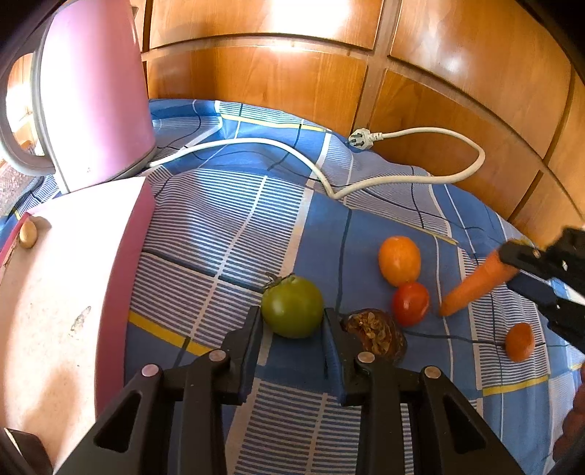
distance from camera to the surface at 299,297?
4.1 inches
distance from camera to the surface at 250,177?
7.5 inches
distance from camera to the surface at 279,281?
4.5 inches
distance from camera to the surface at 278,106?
11.0 inches
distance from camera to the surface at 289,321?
4.0 inches
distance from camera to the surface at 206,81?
10.1 inches
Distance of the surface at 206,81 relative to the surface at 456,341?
17.6 inches
